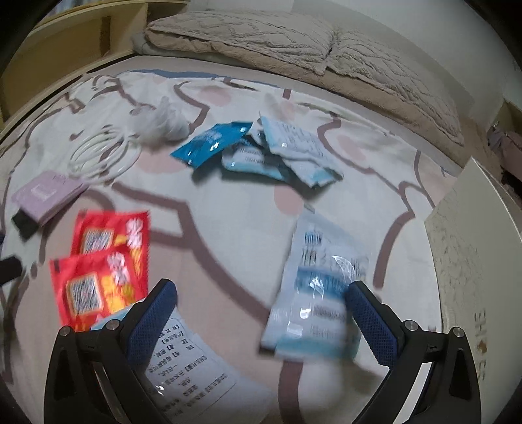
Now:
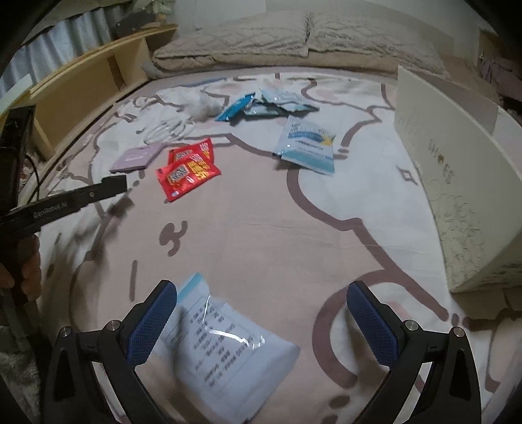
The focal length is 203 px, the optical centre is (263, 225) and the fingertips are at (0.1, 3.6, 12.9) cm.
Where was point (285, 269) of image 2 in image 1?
out of view
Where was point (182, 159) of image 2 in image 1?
[94, 258]
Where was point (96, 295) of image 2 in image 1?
out of view
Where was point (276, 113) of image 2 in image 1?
[278, 176]
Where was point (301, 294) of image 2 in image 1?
out of view
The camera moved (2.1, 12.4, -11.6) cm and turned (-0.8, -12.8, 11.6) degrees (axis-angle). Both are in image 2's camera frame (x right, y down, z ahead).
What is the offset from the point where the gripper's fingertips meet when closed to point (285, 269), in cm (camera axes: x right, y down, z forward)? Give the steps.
Match in image 1: out of view, so can't triangulate
Depth ≈ 14.4 cm
Right of the camera = (x − centre x) × depth ÷ focal length = (285 − 263) × 14.4 ÷ 203 = 1.6 cm
Down from the camera = (y − centre y) × depth ÷ focal length = (269 − 225) × 14.4 ÷ 203 = 3.1 cm
From the fingertips = (right, down, depth) − fingertips = (1.6, 3.1, 14.4) − (0.1, 3.6, 12.9) = (1.5, -0.5, 1.5) cm
Between the fingers? no
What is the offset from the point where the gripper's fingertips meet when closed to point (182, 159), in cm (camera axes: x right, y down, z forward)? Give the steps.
Match in image 1: (94, 258)
Lens distortion: too large to triangulate
Depth ≈ 23.4 cm
Right of the camera ≈ -10.3 cm
Down from the camera ≈ -8.4 cm
From the fingertips = (right, down, depth) − fingertips = (-10.3, -8.4, 23.4) − (0.1, 3.6, 12.9) = (-10.4, -12.0, 10.5) cm
Between the fingers? no
